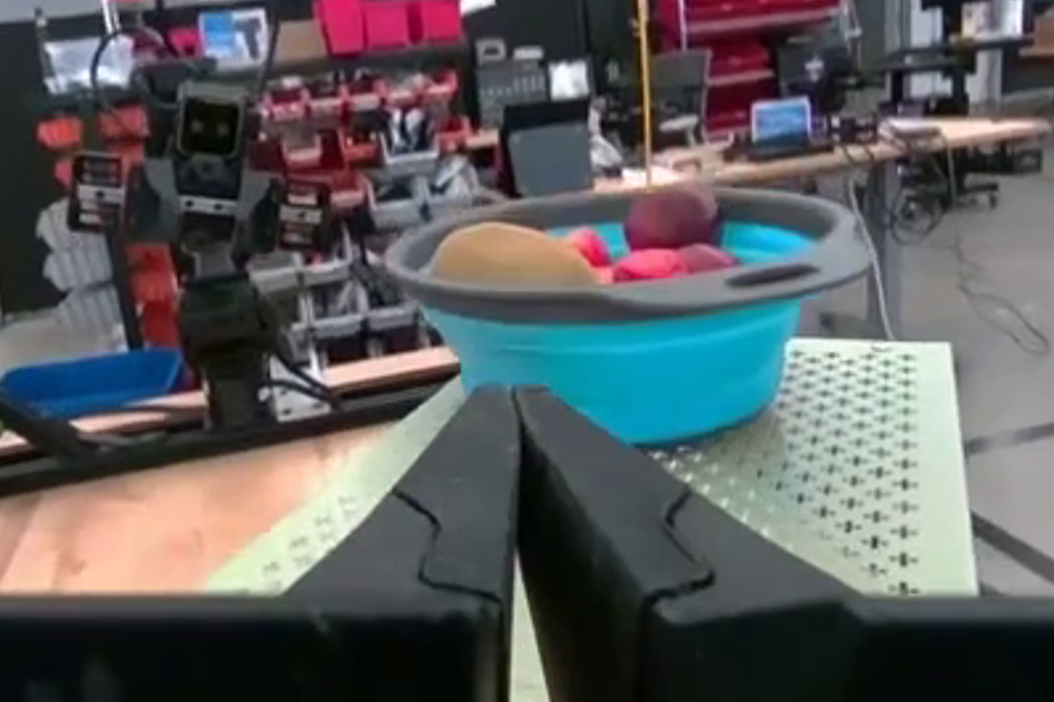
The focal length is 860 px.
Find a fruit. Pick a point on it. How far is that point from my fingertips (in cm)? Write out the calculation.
Where the fingertips would meet: at (505, 419), depth ≈ 10.9 cm
Fruit: at (673, 218), depth ≈ 41.5 cm
Forward = object depth - fingertip depth = 41.5 - 10.9 = 30.6 cm
Right of the fingertips ≈ 11.1 cm
Down from the fingertips ≈ -4.5 cm
Total distance = sqrt(forward^2 + right^2 + down^2) = sqrt(30.6^2 + 11.1^2 + (-4.5)^2) = 32.9 cm
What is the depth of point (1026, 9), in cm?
524.2
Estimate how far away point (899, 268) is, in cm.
316.2
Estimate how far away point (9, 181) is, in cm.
397.2
